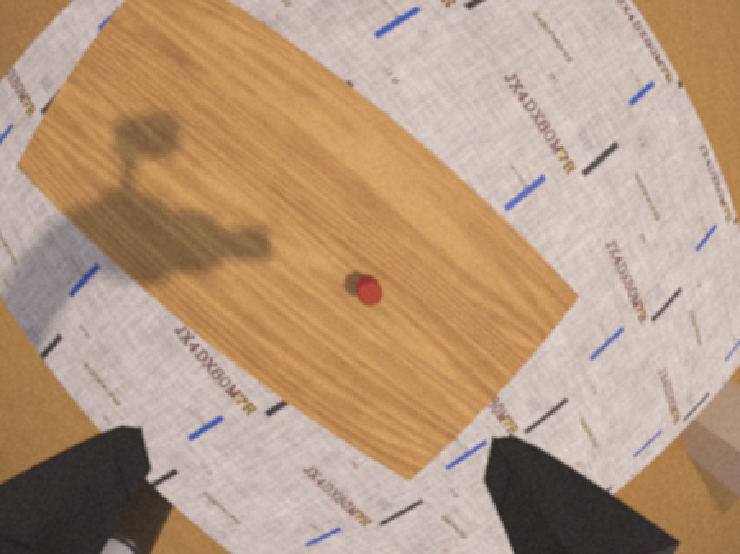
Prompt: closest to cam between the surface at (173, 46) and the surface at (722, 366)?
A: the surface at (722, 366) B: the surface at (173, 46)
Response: B

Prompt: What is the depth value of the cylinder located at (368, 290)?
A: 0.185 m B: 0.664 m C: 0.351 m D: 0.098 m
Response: C

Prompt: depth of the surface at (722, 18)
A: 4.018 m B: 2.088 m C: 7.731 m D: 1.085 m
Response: D

